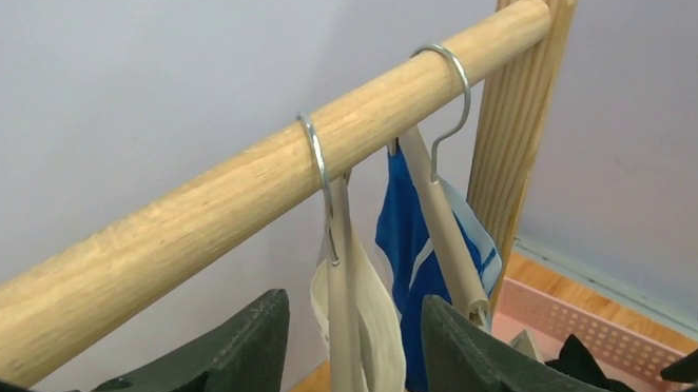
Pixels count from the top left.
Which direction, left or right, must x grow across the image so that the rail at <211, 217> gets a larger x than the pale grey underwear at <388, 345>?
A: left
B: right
A: left
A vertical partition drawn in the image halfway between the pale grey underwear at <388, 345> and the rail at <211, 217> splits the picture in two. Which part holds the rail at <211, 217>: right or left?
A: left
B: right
A: left
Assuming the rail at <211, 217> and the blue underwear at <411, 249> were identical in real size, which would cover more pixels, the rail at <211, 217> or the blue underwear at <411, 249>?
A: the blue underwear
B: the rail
B: the rail
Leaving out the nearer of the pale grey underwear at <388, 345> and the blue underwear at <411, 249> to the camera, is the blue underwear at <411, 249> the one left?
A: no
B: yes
B: yes
